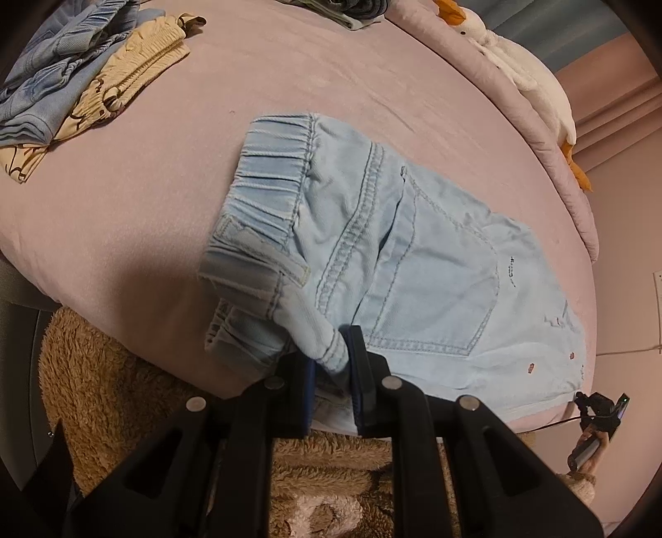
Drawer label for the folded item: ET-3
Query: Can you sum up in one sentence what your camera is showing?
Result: My black gripper is at a piece of light blue denim clothing on a pink padded surface, with folded clothes and a white plush toy near the edges of the view.
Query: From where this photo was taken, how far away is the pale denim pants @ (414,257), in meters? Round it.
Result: 0.16
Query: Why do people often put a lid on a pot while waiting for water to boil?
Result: A lid keeps heat and steam in, so the water boils sooner.
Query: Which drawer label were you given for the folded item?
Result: The drawer label for the folded item is ET-3.
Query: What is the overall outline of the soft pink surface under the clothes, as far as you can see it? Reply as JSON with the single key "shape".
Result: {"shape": "rounded"}
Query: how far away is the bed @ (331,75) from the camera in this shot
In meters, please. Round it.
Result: 0.19
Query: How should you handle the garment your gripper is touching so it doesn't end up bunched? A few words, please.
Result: Lift gently, then smooth it flat.
